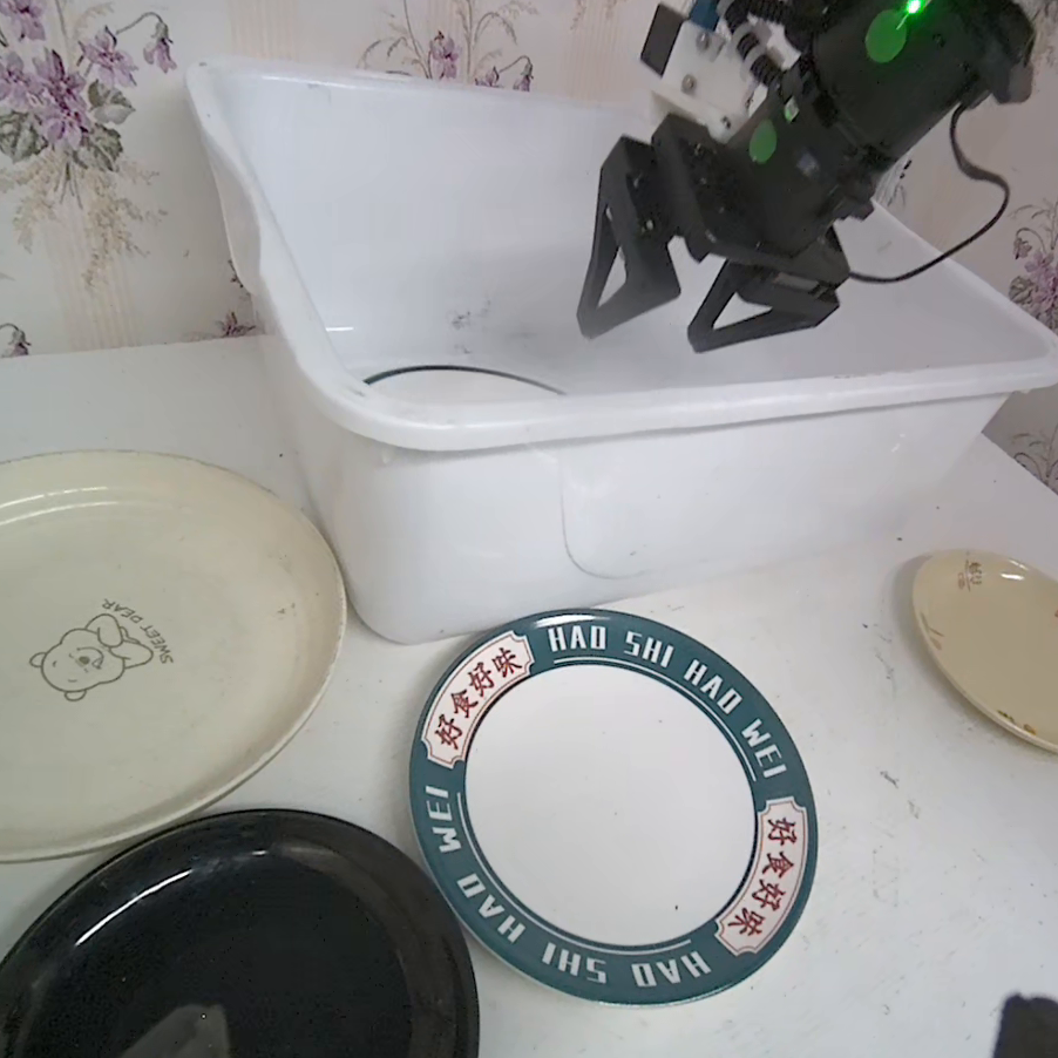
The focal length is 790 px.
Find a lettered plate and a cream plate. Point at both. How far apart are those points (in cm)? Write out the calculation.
Lettered plate: at (612, 789), depth ≈ 35.6 cm
Cream plate: at (58, 648), depth ≈ 33.4 cm
Offset across the image ≈ 24.2 cm
Depth offset = 35.6 - 33.4 = 2.2 cm
Straight-line distance = sqrt(offset across the image^2 + depth offset^2) = sqrt(24.2^2 + 2.2^2) = 24.3 cm
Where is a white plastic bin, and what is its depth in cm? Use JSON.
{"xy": [503, 496], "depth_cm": 31.8}
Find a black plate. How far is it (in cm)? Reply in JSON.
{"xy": [276, 916], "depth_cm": 28.1}
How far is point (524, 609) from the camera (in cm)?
39.0
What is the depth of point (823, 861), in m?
0.365
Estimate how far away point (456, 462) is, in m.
0.291
